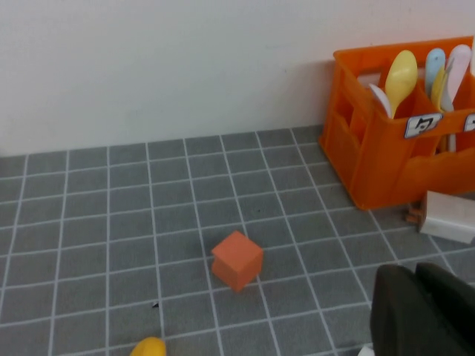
Width-wise, the orange cube at pixel (237, 259) comes in at 0.054 m.
Relative to the camera, the white block at pixel (449, 218) sits at a depth of 0.489 m.
The camera's distance to the orange cutlery holder at pixel (370, 171) comes out to 0.488 m.
